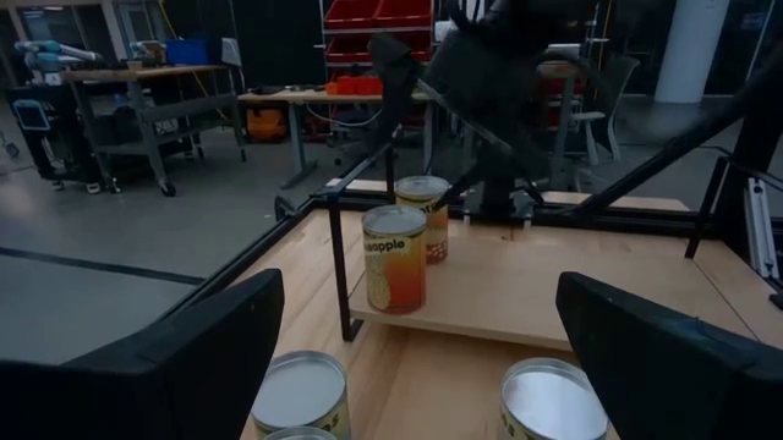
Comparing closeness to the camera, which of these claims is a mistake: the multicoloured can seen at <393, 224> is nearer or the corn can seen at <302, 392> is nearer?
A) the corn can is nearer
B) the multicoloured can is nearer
B
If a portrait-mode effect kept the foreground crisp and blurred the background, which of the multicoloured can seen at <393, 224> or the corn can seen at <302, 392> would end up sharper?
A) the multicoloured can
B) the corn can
B
